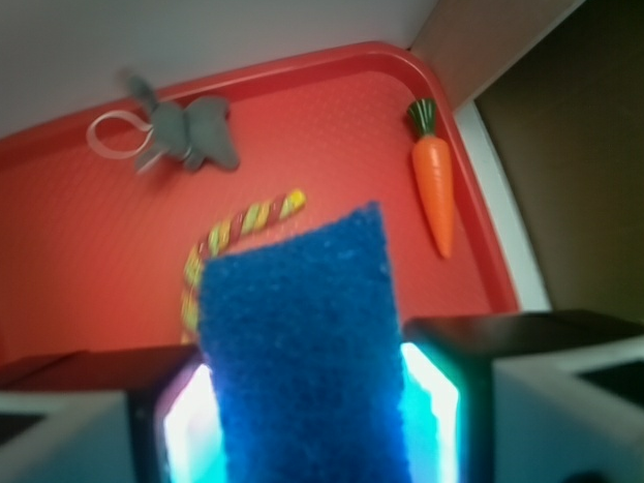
Prompt: How far from the camera would you say the spot at pixel (34, 178) is?
(A) 24 cm
(B) 11 cm
Response: A

Prompt: Distance, the spot at pixel (643, 178) to the spot at pixel (128, 16)?
(A) 19 cm
(B) 33 cm
Response: B

Prompt: Who's closer to the camera, the spot at pixel (253, 37) or the spot at pixel (128, 16)?
(A) the spot at pixel (128, 16)
(B) the spot at pixel (253, 37)
Response: A

Prompt: Estimate the distance from the camera to the spot at pixel (322, 158).
(A) 15 cm
(B) 28 cm
Response: B

Prompt: What distance separates the spot at pixel (253, 37) from the spot at pixel (44, 235)?
(A) 22 cm
(B) 10 cm
(C) 5 cm
(D) 45 cm
Response: A

Prompt: Checking: how far is the spot at pixel (269, 144) from my camera right now?
(A) 18 cm
(B) 11 cm
(C) 27 cm
(D) 43 cm
Response: C

Prompt: Of the spot at pixel (44, 235) and the spot at pixel (643, 178), which is a longer way from the camera?
(A) the spot at pixel (643, 178)
(B) the spot at pixel (44, 235)
Response: B

